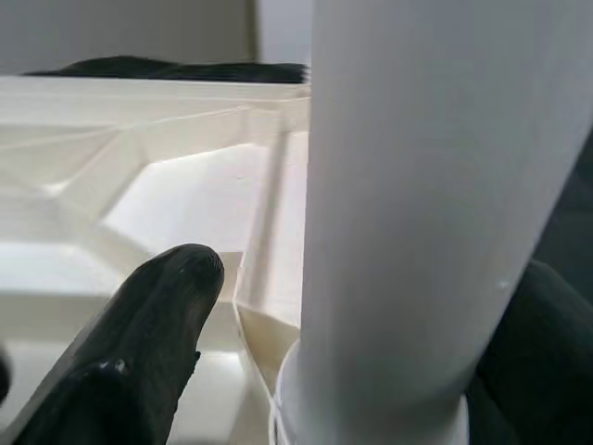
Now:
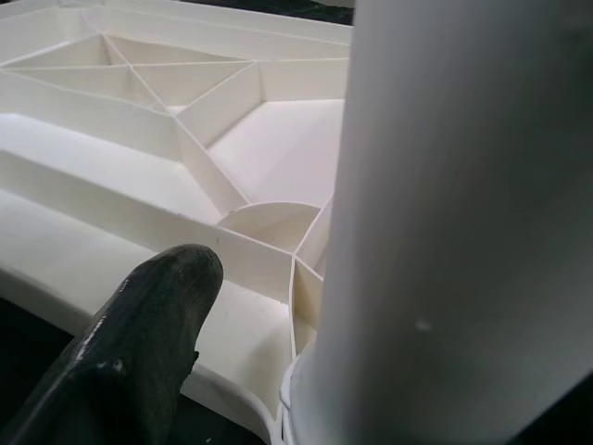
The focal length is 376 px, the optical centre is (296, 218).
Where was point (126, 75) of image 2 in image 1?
out of view
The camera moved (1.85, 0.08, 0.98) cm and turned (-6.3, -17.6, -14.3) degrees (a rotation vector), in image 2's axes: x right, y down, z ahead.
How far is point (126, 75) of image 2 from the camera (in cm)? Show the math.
Match in image 1: out of view, so can't triangulate
Estimated depth ≈ 27.4 cm
